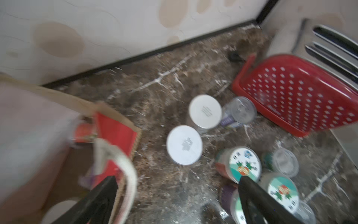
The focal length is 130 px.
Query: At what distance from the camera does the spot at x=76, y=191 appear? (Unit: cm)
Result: 33.2
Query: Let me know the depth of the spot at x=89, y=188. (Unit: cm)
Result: 33.5
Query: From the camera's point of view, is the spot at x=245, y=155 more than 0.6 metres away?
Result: no
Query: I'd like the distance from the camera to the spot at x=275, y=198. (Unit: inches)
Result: 11.3
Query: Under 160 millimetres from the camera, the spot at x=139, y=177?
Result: no
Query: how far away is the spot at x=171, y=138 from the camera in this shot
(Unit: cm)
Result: 29.0
